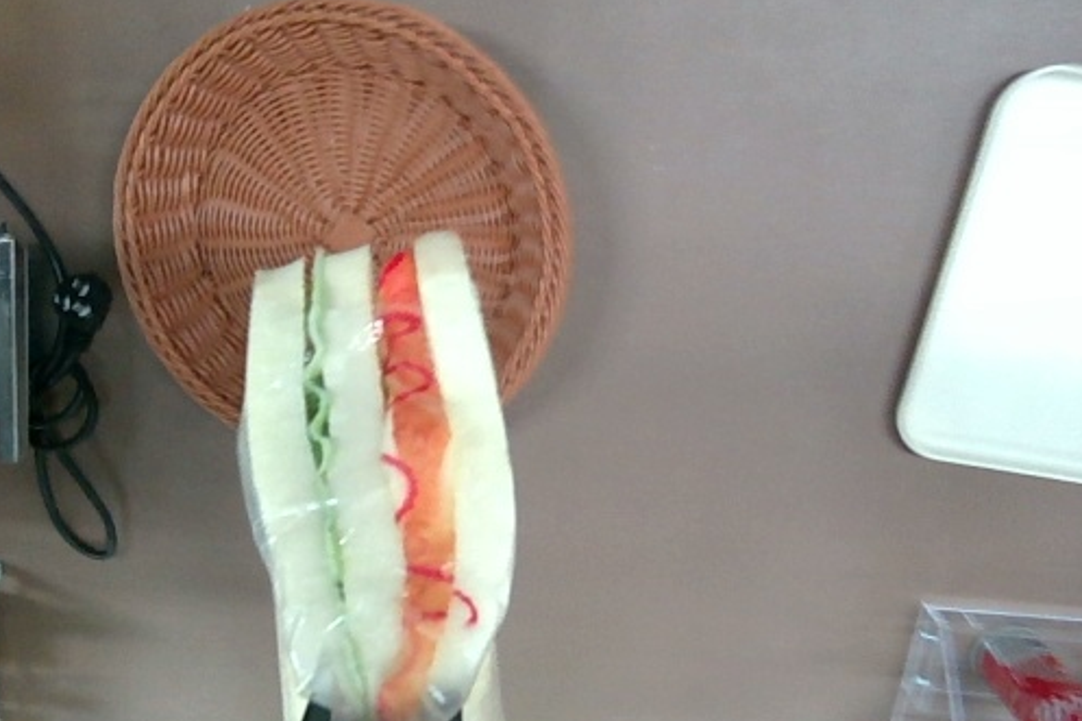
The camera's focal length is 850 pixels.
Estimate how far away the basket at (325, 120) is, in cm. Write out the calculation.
Actual size ~ 28.6 cm
Edge pixels: (116, 224), (560, 182)
Size in pixels = sqrt((560 - 116)**2 + (224 - 182)**2) = 446 px
Distance from the camera = focal length * actual size / size in pixels = 850 * 28.6 / 446 = 54.5 cm
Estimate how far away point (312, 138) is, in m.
0.56
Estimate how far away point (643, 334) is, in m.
0.59
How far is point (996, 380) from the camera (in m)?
0.58
